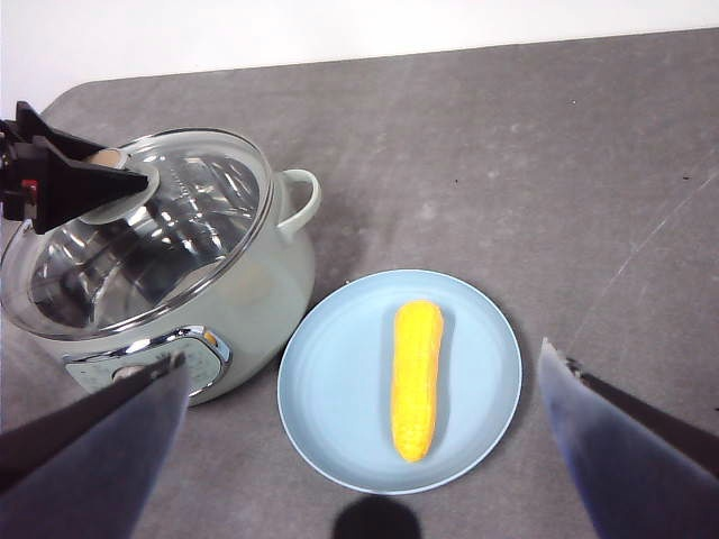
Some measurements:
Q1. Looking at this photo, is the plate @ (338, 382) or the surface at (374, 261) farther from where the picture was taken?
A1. surface at (374, 261)

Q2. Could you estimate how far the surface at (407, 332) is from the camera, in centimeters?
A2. 41.4

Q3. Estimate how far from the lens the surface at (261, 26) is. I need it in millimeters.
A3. 813

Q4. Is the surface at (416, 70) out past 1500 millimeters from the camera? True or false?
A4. false

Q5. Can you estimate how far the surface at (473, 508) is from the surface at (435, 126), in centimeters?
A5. 45.9

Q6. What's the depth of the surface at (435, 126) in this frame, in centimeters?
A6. 65.2

